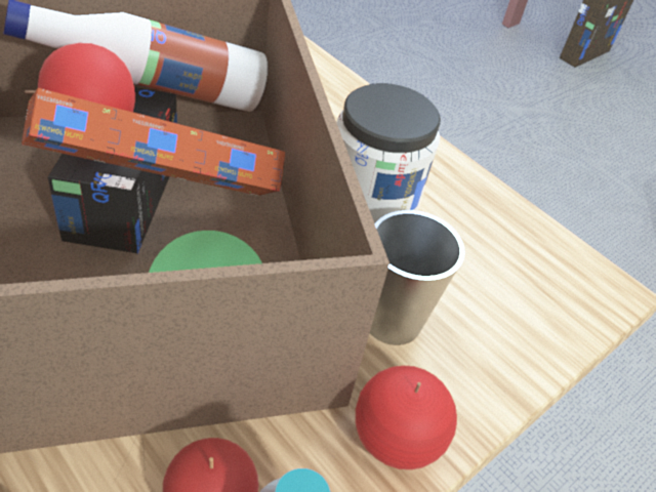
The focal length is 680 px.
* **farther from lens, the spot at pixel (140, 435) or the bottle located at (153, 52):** the bottle located at (153, 52)
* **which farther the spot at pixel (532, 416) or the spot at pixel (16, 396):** the spot at pixel (532, 416)
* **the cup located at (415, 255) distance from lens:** 588 mm
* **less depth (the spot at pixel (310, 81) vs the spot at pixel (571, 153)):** the spot at pixel (310, 81)
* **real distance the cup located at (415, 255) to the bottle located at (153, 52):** 297 mm
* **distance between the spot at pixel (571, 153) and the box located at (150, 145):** 1637 mm
